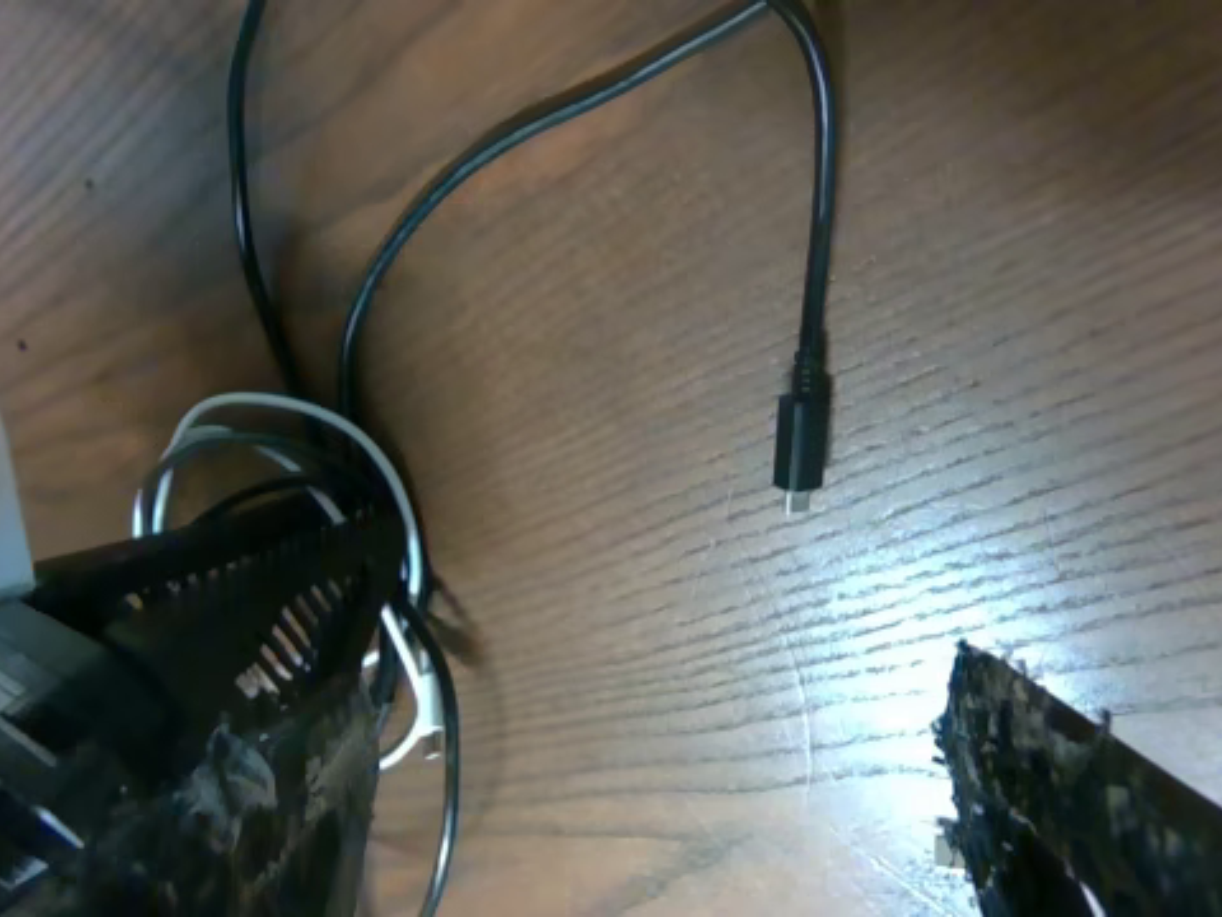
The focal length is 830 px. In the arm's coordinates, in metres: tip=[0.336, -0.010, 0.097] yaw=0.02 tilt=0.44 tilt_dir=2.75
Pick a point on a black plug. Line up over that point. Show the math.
Black plug: at (803, 406)
Where the gripper would land: (828, 493)
Error right in the picture ≈ -0.006 m
Error up in the picture ≈ 0.021 m
Picture right, in the arm's axes = (cos(yaw), sin(yaw)) = (cos(0.02), sin(0.02)) = (1.000, 0.020)
Picture up, in the arm's axes = (-sin(yaw), cos(yaw)) = (-0.020, 1.000)
Move = error right × picture right + error up × picture up = -0.006 × (1.000, 0.020) + 0.021 × (-0.020, 1.000) = (-0.006, 0.021) m
New position = tip + move = (0.336, -0.010) + (-0.006, 0.021) = (0.330, 0.011) m
Length of the move = √((-0.006)² + 0.021²) = 0.022 m
Lined up to begin with (within 0.02 m)? 0.022 ≥ 0.02, so no
